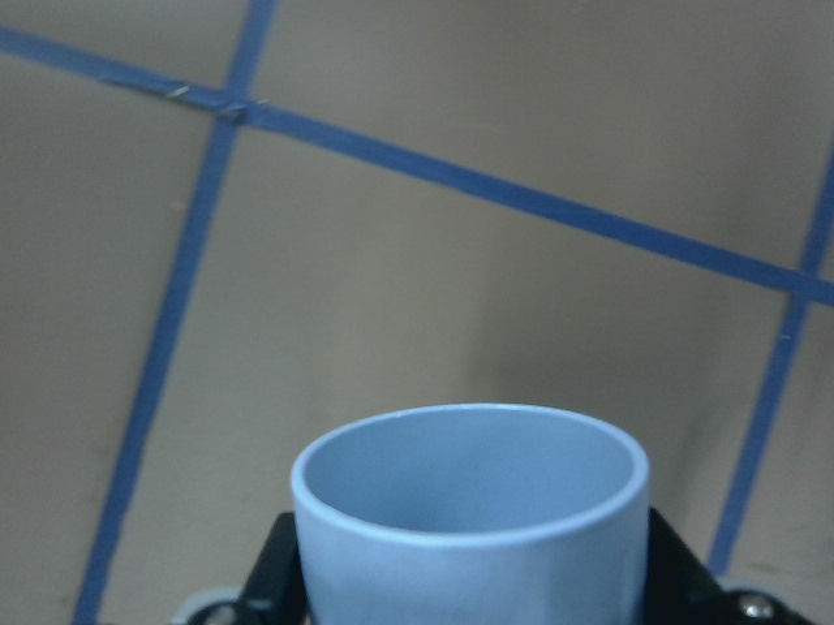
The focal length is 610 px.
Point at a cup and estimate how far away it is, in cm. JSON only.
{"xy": [469, 520], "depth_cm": 17.1}
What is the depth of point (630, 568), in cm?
12.5
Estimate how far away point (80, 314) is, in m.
0.236
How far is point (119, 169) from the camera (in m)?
0.236
